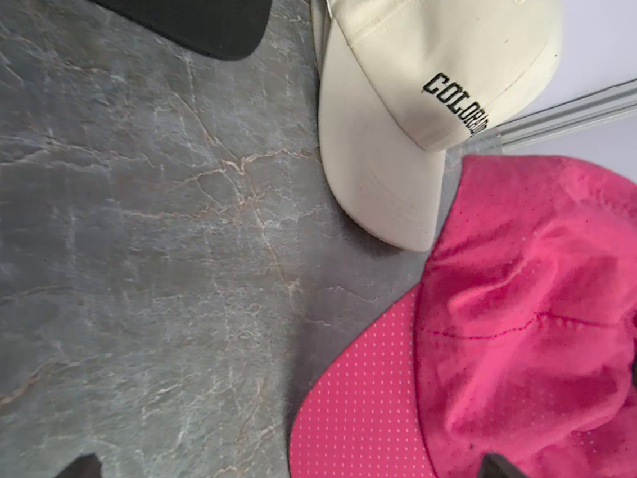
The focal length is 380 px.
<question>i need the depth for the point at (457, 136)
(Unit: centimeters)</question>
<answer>about 30.6cm</answer>
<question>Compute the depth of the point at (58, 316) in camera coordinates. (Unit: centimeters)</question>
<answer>about 11.7cm</answer>
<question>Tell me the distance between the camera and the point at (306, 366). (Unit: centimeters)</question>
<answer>about 21.2cm</answer>
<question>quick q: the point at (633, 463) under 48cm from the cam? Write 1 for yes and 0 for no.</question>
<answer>1</answer>
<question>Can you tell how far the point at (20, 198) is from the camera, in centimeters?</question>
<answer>about 11.5cm</answer>
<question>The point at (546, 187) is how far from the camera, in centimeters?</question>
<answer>about 17.7cm</answer>
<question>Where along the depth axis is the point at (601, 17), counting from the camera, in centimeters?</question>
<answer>about 52.2cm</answer>
